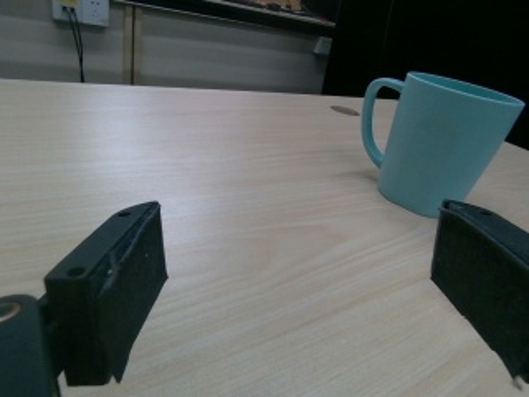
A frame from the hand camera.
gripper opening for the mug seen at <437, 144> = 11 centimeters
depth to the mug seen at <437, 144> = 27 centimeters
